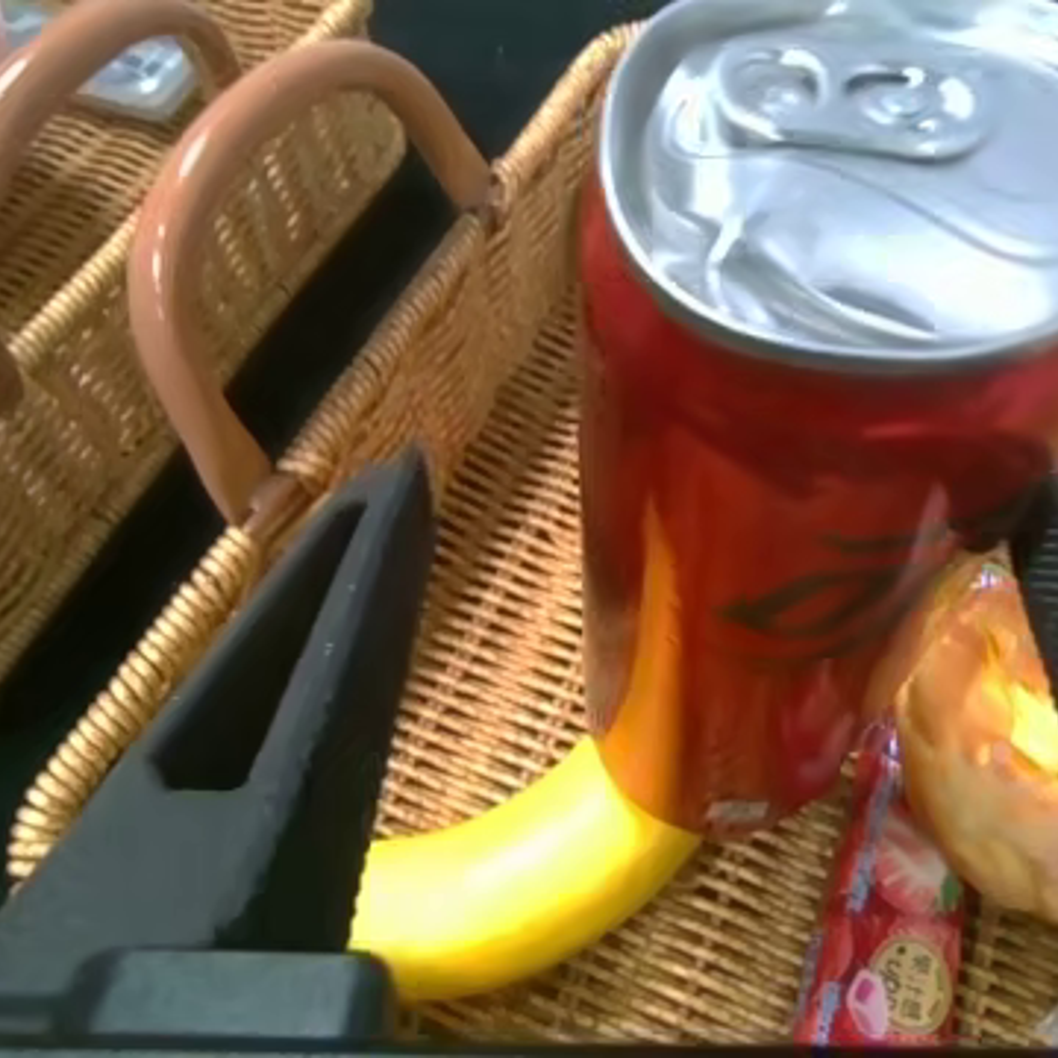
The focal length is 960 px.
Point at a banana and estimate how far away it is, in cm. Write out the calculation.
Position in the image: (492, 894)
Edges: (485, 811), (557, 959)
Apparent span = √((557 − 485)² + (959 − 811)²) = 165 px
Actual span ≈ 3.4 cm
Distance = focal length × actual span ÷ apparent span = 960 × 3.4 ÷ 165 = 19.8 cm
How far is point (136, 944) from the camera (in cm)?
6.7
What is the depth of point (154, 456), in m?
0.295
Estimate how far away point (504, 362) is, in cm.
29.6
